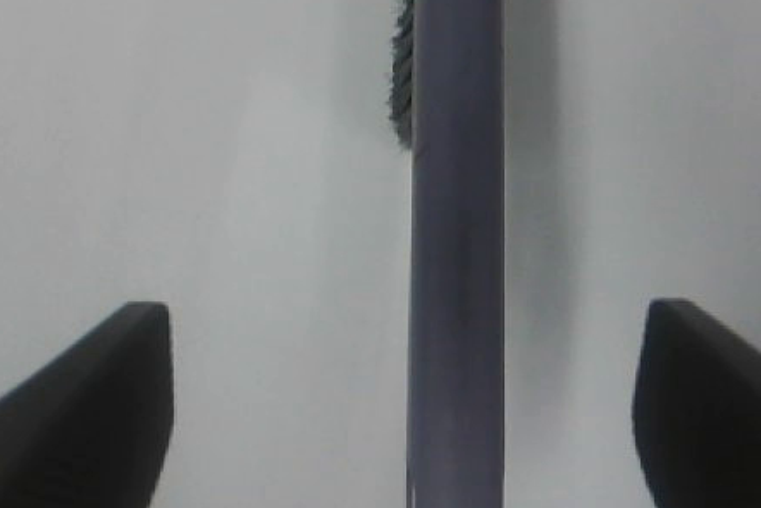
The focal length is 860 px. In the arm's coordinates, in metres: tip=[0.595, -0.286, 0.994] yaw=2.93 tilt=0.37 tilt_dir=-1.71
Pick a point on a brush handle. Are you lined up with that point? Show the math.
Brush handle: pixel (455, 274)
Going straight down, the gripper lands at: (404, 245)
Offset right in the picture ≈ 0.015 m
Offset up in the picture ≈ -0.006 m
Picture right, in the arm's axes = (cos(yaw), sin(yaw)) = (cos(2.93), sin(2.93)) = (-0.978, 0.210)
Picture up, in the arm's axes = (-sin(yaw), cos(yaw)) = (-0.210, -0.978)
Move = offset right × picture right + offset up × picture up = 0.015 × (-0.978, 0.210) + (-0.006) × (-0.210, -0.978) = (-0.013, 0.009) m
New position = tip + move = (0.595, -0.286) + (-0.013, 0.009) = (0.582, -0.277) m
Length of the move = √((-0.013)² + 0.009²) = 0.016 m
Lined up (within 0.02 m)? 0.016 < 0.02, so yes
